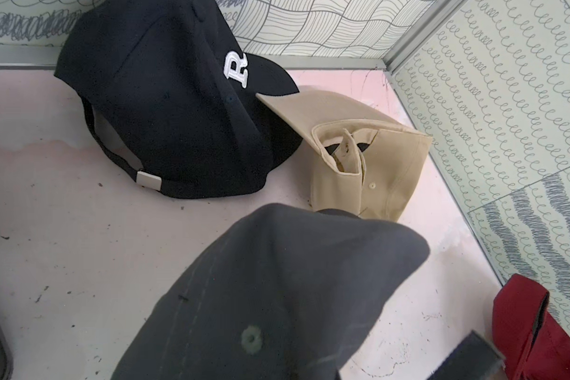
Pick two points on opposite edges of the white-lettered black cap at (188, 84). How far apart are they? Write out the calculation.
Actual span: about 16.8 cm
Opposite edges: (112, 161), (235, 38)
Span in pixels = sqrt((235 - 112)^2 + (161 - 38)^2) = 174 px
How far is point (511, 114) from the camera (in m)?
0.563
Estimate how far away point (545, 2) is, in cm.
49.6
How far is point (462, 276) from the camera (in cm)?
49.8
